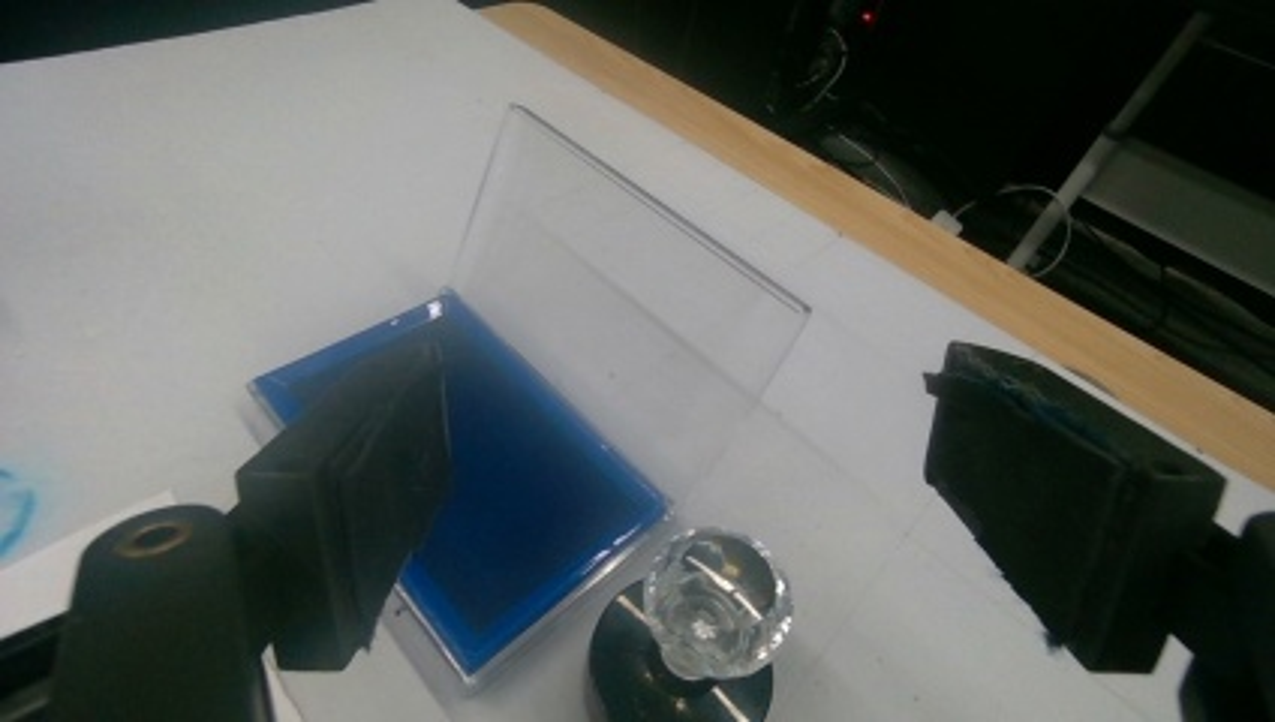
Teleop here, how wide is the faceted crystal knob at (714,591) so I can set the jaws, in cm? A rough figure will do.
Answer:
3 centimeters
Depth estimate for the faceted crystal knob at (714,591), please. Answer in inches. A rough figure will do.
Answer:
6 inches
